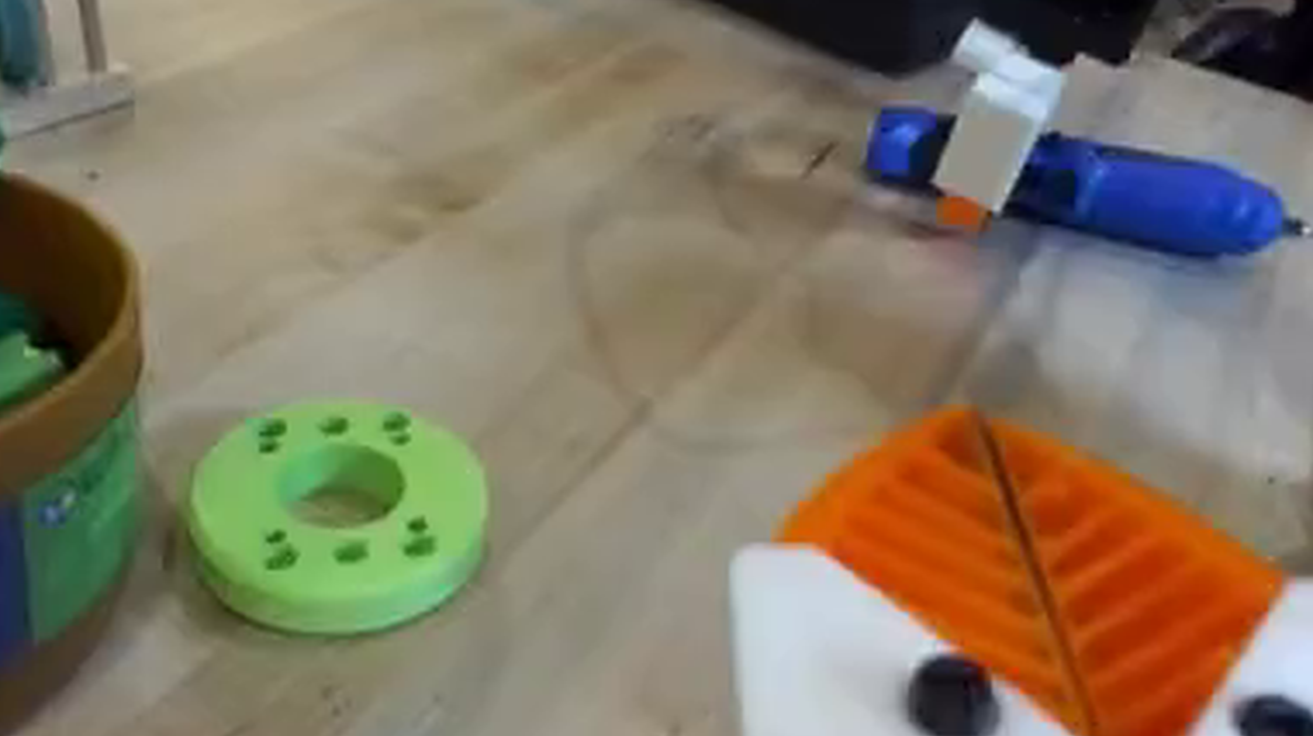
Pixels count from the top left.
[request] Give me the width of the lime-green disc, please. Round it. Write numbers in words.
[reply] Eight centimetres.
[request] What's the distance from my viewpoint to the white holder near column 60, row 98? Round it. Write numbers in words.
[reply] Fifty-seven centimetres.
